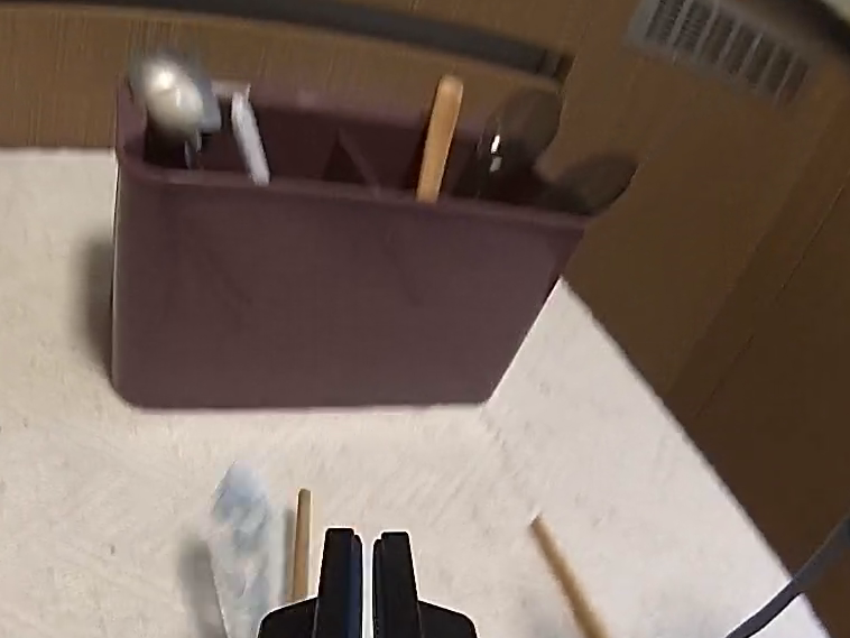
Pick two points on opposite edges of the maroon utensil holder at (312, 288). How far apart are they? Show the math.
Physical size ~ 12.8 cm
Edge pixels: (347, 407), (353, 111)
Size in pixels = sqrt((353 - 347)**2 + (407 - 111)**2) = 296 px
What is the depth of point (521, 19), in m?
0.450
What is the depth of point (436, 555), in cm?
25.1
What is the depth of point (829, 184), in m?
0.651
